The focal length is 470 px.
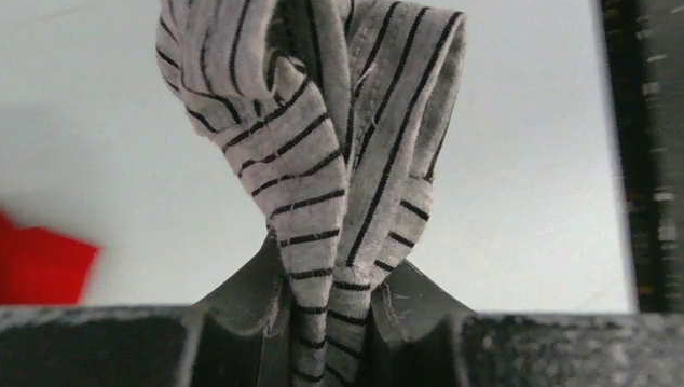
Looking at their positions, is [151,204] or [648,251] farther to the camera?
[648,251]

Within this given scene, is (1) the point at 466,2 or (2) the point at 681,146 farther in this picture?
(2) the point at 681,146

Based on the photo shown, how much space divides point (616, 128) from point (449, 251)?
0.146 m

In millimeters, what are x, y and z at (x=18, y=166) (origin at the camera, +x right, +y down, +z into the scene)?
(-166, -14, 236)

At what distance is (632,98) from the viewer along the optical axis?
31.6 cm

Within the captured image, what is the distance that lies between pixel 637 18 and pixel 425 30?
0.305 metres

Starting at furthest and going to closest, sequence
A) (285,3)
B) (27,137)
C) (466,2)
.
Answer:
1. (466,2)
2. (27,137)
3. (285,3)

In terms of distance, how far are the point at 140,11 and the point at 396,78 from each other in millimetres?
207

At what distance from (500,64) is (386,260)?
0.778 ft

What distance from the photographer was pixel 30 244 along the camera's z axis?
23.1 cm

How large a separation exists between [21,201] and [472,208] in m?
0.254

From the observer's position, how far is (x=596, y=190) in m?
0.313

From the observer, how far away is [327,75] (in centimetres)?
8.1

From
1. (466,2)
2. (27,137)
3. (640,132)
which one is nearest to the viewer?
(27,137)

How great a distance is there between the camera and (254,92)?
7.6 centimetres

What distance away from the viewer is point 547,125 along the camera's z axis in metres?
0.300

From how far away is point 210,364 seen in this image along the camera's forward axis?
41mm

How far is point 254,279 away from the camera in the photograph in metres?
0.094

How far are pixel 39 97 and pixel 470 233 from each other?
25.6 centimetres

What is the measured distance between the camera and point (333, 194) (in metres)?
0.082

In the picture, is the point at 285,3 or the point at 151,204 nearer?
the point at 285,3

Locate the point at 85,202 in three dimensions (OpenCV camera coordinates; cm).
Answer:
(-13.6, 0.4, 24.5)

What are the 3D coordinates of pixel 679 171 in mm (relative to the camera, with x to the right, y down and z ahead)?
(237, -15, 324)
